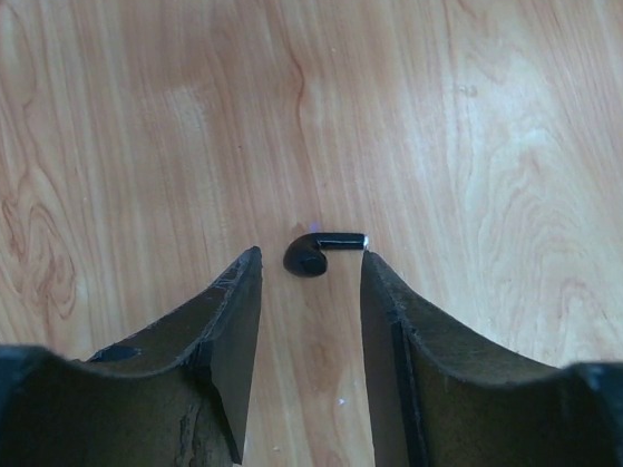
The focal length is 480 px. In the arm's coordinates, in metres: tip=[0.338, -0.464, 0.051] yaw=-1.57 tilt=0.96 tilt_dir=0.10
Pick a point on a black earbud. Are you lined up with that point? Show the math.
Black earbud: pixel (304, 260)
Going straight down, the gripper lands at: (321, 256)
Gap right in the picture ≈ -0.006 m
Gap up in the picture ≈ -0.002 m
Picture right, in the arm's axes = (cos(yaw), sin(yaw)) = (cos(-1.57), sin(-1.57)) = (0.001, -1.000)
Picture up, in the arm's axes = (-sin(yaw), cos(yaw)) = (1.000, 0.001)
Move = gap right × picture right + gap up × picture up = -0.006 × (0.001, -1.000) + (-0.002) × (1.000, 0.001) = (-0.002, 0.006) m
Goal = tip + move = (0.338, -0.464) + (-0.002, 0.006) = (0.336, -0.458) m
Distance to move = √((-0.002)² + 0.006²) = 0.006 m
Lined up (within 0.02 m)? 0.006 < 0.02, so yes
